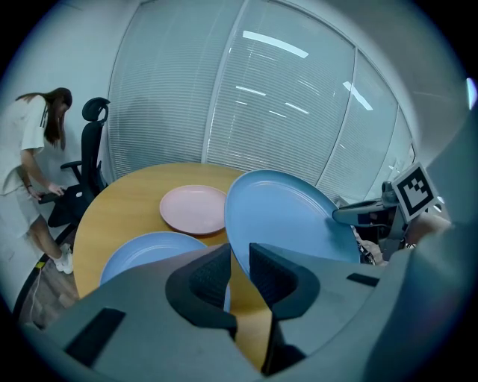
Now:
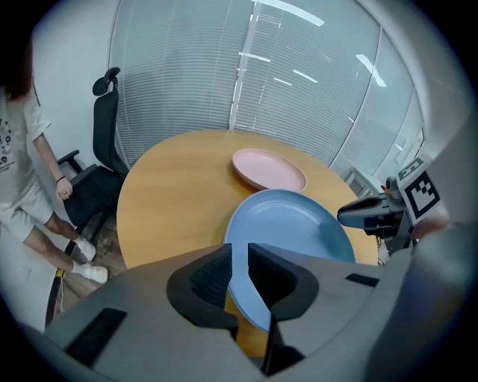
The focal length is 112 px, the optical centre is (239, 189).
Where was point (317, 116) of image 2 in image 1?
[294, 143]
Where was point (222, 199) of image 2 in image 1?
[144, 224]
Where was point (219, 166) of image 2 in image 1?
[161, 196]
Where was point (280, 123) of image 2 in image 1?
[255, 152]
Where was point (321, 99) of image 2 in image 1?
[298, 125]
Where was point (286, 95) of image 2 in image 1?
[259, 124]
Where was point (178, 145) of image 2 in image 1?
[145, 174]
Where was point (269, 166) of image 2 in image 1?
[210, 198]
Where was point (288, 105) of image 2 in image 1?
[262, 134]
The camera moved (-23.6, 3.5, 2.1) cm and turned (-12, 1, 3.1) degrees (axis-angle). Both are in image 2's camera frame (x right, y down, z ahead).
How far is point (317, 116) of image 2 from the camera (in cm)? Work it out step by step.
In image 1: (294, 143)
Lens distortion: too large to triangulate
Estimated depth ≈ 75.3 cm
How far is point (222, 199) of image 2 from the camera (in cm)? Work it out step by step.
In image 1: (144, 224)
Lens distortion: too large to triangulate
Estimated depth ≈ 25.4 cm
